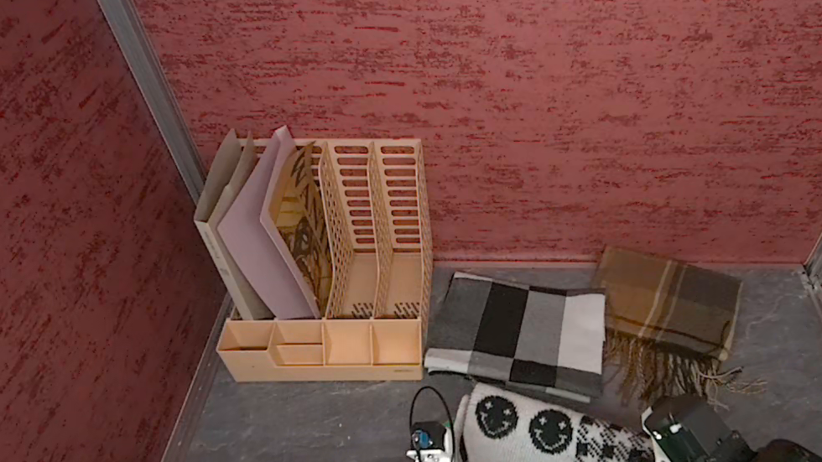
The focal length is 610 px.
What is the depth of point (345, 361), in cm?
102.8
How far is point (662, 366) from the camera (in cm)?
106.8
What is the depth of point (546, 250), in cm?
125.1
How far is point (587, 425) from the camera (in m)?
0.82
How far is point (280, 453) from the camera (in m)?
0.97
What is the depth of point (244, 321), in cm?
101.6
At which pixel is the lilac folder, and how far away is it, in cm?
(267, 270), 99.0 cm
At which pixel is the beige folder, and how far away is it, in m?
(246, 304), 0.993 m
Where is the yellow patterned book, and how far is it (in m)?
(298, 219), 1.009 m
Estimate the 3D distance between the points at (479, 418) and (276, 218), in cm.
43.2
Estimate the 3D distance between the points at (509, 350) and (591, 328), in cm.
15.8
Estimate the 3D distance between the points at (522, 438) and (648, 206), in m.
0.56
